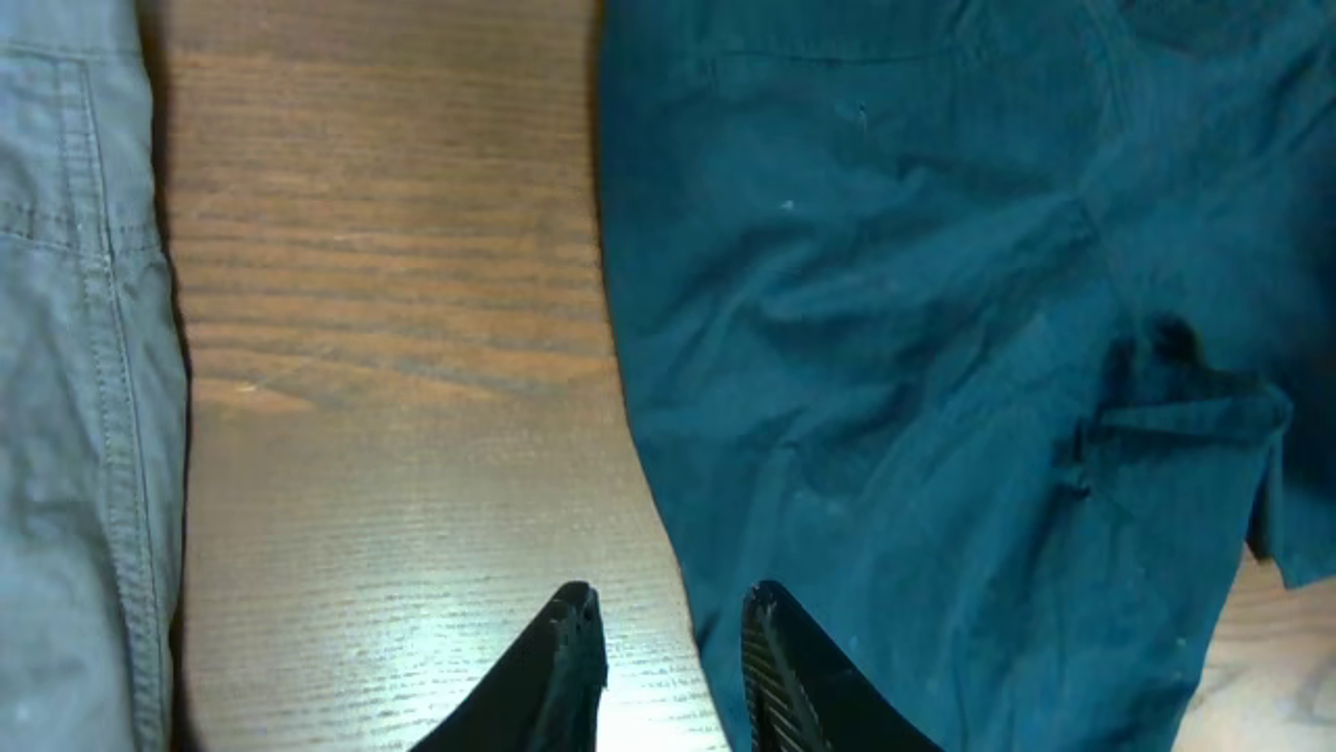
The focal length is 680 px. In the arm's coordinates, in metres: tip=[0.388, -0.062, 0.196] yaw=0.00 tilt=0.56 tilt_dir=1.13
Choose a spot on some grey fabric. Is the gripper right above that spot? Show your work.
Grey fabric: pixel (90, 354)
Where the gripper would land: (547, 475)
Gap right in the picture ≈ -0.157 m
Gap up in the picture ≈ 0.046 m
Picture right, in the arm's axes = (cos(yaw), sin(yaw)) = (cos(0.00), sin(0.00)) = (1.000, 0.000)
Picture up, in the arm's axes = (-sin(yaw), cos(yaw)) = (0.000, 1.000)
Move = gap right · picture right + gap up · picture up = -0.157 · (1.000, 0.000) + 0.046 · (0.000, 1.000) = (-0.157, 0.046) m
Target = tip + move = (0.388, -0.062) + (-0.157, 0.046) = (0.231, -0.016) m
Distance to move = √((-0.157)² + 0.046²) = 0.164 m
Lined up (within 0.02 m)? 0.164 ≥ 0.02, so no
